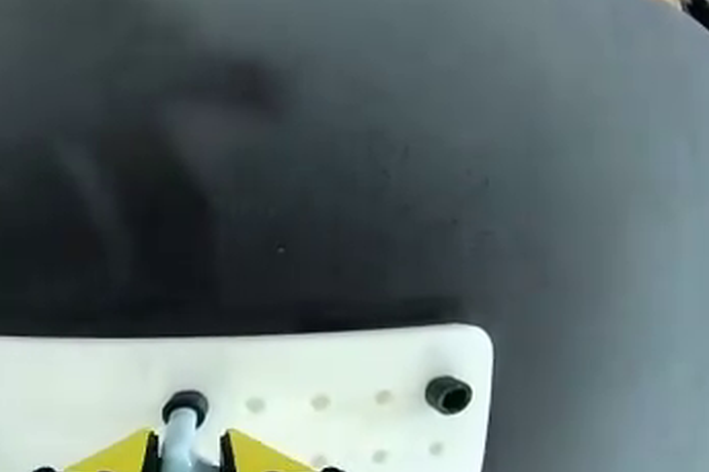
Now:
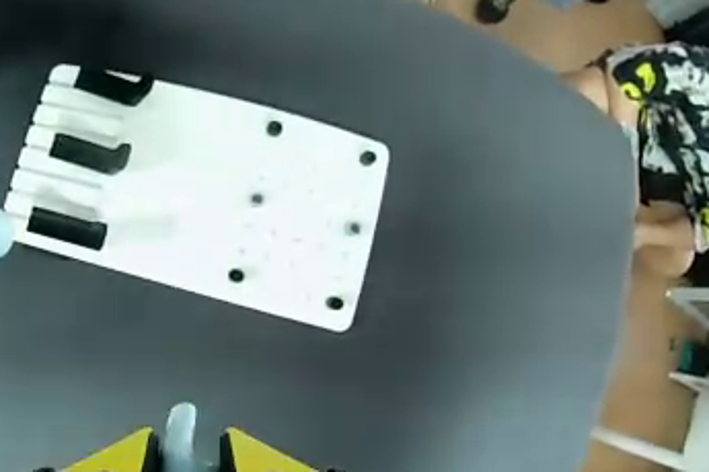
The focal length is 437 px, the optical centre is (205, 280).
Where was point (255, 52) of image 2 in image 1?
[92, 176]
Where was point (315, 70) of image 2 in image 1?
[254, 168]
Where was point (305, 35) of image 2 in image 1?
[201, 78]
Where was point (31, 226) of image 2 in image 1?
out of view
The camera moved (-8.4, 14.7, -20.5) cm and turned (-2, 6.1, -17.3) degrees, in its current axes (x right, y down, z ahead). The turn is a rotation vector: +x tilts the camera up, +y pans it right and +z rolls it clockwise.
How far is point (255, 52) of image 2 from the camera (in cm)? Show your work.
Match in image 1: (92, 176)
Lens distortion: too large to triangulate
Depth ≈ 34.1 cm
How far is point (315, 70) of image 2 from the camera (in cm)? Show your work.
Match in image 1: (254, 168)
Lens distortion: too large to triangulate
Depth ≈ 34.0 cm
